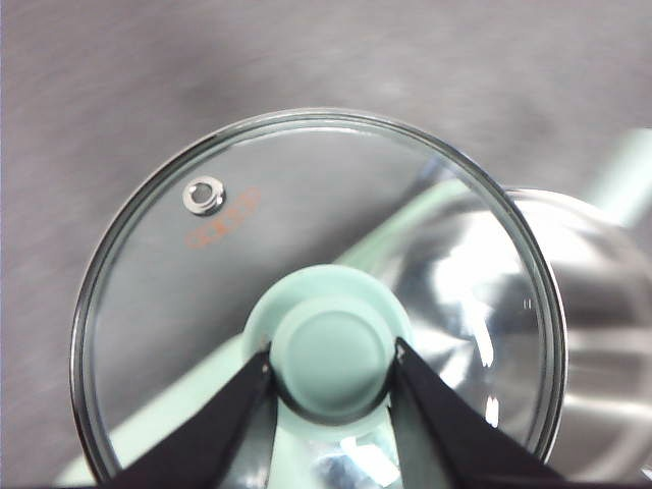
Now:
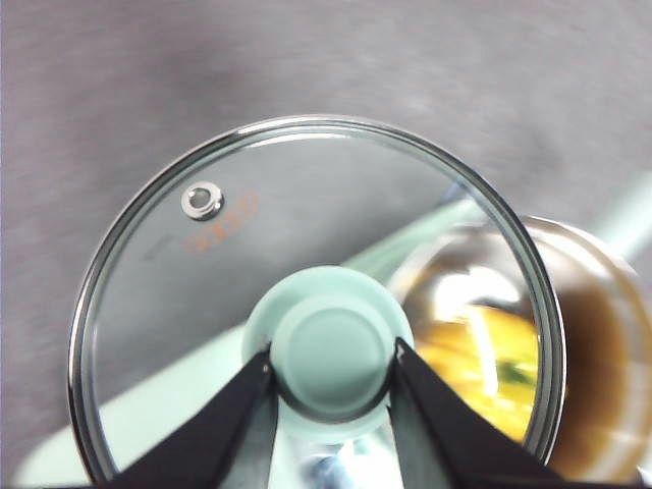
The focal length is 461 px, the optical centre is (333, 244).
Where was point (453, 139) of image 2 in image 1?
[434, 119]
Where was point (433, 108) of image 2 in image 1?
[410, 91]
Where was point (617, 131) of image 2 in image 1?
[605, 85]
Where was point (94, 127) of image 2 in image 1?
[84, 162]
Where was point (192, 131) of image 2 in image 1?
[176, 151]
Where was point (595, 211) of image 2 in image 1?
[591, 170]
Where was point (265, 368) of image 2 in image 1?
on the gripper
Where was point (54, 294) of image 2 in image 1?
[68, 325]
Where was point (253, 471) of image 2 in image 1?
on the gripper
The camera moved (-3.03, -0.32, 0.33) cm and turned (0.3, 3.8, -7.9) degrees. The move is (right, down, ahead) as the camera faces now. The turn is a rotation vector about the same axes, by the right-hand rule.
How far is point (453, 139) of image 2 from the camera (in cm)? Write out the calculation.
Match in image 1: (434, 119)
Lens distortion: small
With the camera's turn undone = (434, 119) rotated by (-0.3, -3.8, 7.9) degrees = (418, 136)
Parallax in x = 418 - 453 = -35 px
Pixels from centre = 418 - 333 = 85 px
Depth = (focal length · move right - pixels from centre · move ahead) / parallax = (461 · (-3.03) - 85 · 0.33) / (-35) = (-1396.83 - 28.05) / (-35) = -1424.88 / (-35) = 40.7 cm
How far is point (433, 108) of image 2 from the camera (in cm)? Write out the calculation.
Match in image 1: (410, 91)
Lens distortion: small
With the camera's turn undone = (410, 91) rotated by (-0.3, -3.8, 7.9) degrees = (399, 105)
Parallax in x = 399 - 433 = -34 px
Pixels from centre = 399 - 333 = 66 px
Depth = (focal length · move right - pixels from centre · move ahead) / parallax = (461 · (-3.03) - 66 · 0.33) / (-34) = (-1396.83 - 21.78) / (-34) = -1418.61 / (-34) = 41.7 cm
